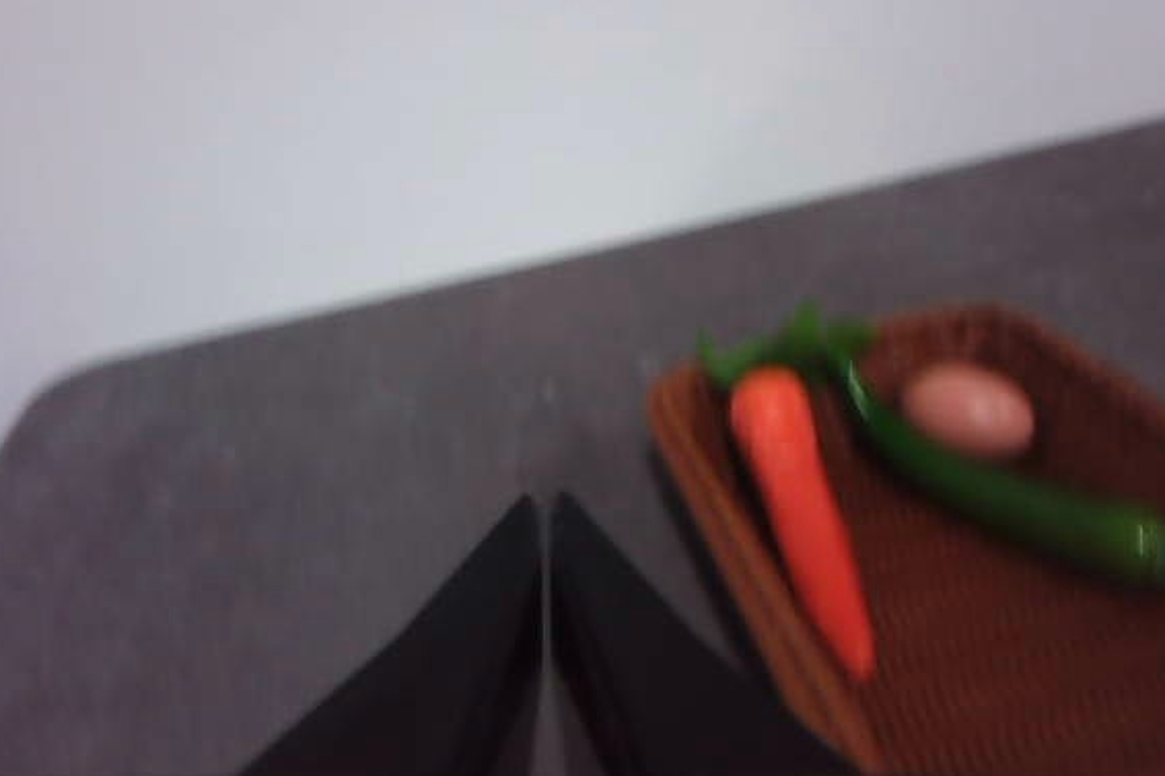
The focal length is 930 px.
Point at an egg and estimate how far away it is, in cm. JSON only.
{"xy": [968, 410], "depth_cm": 42.9}
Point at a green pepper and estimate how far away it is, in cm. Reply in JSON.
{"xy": [1005, 490], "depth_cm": 38.9}
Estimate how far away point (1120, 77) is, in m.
0.808
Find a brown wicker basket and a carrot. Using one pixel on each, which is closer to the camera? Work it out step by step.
Brown wicker basket: at (984, 667), depth ≈ 34.8 cm
Carrot: at (803, 511), depth ≈ 38.5 cm
Compare the depths: 34.8 < 38.5
Answer: brown wicker basket
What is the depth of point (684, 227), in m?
0.794
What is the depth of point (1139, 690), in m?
0.329
